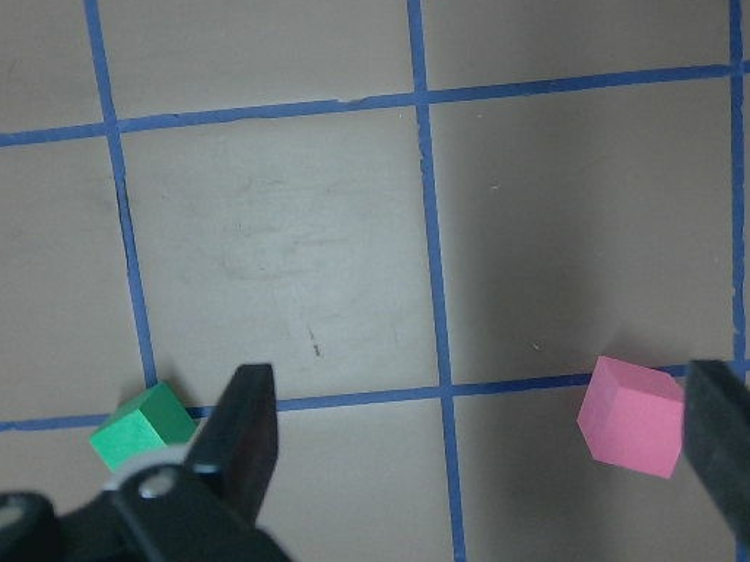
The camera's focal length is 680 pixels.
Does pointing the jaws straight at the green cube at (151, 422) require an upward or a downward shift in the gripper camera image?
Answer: down
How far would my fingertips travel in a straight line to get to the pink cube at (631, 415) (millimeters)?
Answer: 375
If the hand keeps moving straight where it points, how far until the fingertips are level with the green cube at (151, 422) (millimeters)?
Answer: 317
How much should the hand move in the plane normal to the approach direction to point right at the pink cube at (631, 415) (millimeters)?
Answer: right: 126; down: 176
